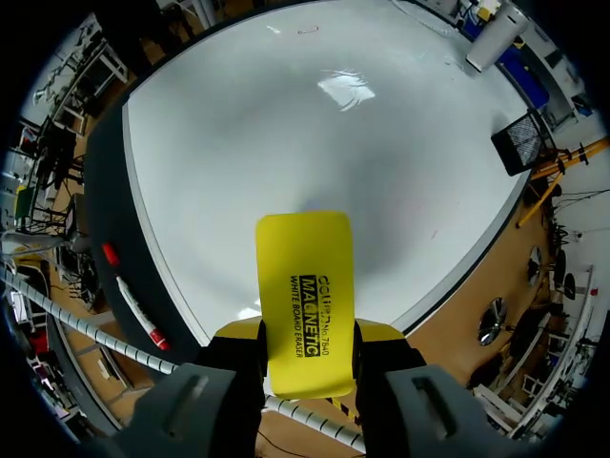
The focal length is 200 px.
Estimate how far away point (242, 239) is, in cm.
18.5
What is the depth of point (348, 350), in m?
0.086
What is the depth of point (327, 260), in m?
0.093
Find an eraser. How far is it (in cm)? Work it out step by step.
Location: (305, 286)
Edge pixels: (260, 308), (355, 302)
Size in the image = √((355 - 260)² + (308 - 302)²) = 95 px
Physical size ≈ 4.5 cm
Distance from the camera = focal length × physical size / size in the image = 200 × 4.5 / 95 = 9.5 cm
